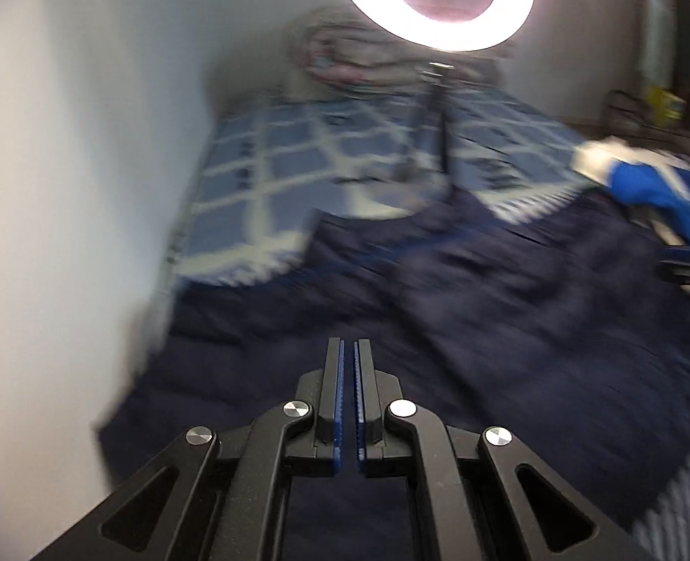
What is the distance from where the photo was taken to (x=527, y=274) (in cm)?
28.0

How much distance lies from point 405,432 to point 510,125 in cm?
81.1

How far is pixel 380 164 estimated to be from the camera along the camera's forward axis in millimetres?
503

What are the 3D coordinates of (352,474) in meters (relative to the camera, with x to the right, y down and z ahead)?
(0.005, 0.133, 0.182)

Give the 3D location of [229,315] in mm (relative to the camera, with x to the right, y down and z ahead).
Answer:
(-110, 34, 281)

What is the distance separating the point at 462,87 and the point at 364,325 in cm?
96.3

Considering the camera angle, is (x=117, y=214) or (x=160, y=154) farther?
(x=160, y=154)

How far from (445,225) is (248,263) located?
0.241m

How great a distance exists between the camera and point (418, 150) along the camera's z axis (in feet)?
1.754

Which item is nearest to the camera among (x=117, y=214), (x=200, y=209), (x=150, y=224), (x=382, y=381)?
(x=382, y=381)

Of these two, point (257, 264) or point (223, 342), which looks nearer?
point (223, 342)

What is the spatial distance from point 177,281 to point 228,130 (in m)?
0.628

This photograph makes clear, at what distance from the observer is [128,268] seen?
1.061ft

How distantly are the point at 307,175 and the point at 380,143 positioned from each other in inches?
6.87

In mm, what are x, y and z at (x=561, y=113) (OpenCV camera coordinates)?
(1323, -995, 1329)

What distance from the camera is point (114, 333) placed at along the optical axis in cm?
27.0

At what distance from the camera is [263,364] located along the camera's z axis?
0.823ft

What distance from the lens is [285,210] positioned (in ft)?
1.461

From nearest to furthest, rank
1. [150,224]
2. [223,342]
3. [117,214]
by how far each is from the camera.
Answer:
[223,342] → [117,214] → [150,224]

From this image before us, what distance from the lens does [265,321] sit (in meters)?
0.275

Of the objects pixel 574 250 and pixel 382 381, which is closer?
pixel 382 381

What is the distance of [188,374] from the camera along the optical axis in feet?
0.811

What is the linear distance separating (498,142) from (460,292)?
47.1 centimetres
